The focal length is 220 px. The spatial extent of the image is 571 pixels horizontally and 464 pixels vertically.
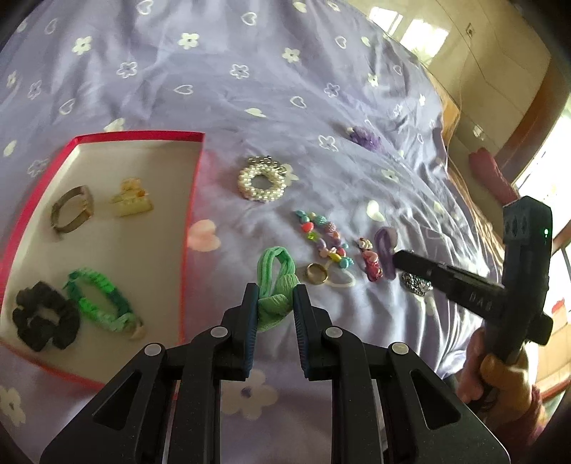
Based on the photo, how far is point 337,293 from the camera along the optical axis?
20.3cm

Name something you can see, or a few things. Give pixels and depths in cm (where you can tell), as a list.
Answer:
- red-rimmed white tray [191, 200]: 18.5 cm
- light green fabric hair tie [277, 286]

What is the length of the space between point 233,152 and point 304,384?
0.922ft

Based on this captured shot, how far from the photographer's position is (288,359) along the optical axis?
0.153 m

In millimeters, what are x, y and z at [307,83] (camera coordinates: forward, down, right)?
(454, -381, 81)

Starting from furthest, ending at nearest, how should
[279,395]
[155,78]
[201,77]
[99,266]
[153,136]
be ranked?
[201,77] > [155,78] > [153,136] > [99,266] > [279,395]

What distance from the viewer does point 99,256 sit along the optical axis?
0.155 meters

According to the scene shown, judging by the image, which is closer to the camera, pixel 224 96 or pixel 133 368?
pixel 133 368

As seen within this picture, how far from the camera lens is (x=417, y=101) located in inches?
20.92

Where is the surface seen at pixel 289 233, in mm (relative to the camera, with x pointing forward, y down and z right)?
(235, -1, 15)

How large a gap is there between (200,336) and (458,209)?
0.812 meters

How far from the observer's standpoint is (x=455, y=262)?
1.013ft

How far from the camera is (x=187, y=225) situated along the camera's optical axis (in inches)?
6.74

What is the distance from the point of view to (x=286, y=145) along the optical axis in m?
0.322

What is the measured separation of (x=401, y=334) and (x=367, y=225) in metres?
0.154

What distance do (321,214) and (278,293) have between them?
16.4 cm

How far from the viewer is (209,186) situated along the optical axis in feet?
0.792

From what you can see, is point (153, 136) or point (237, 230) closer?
point (237, 230)
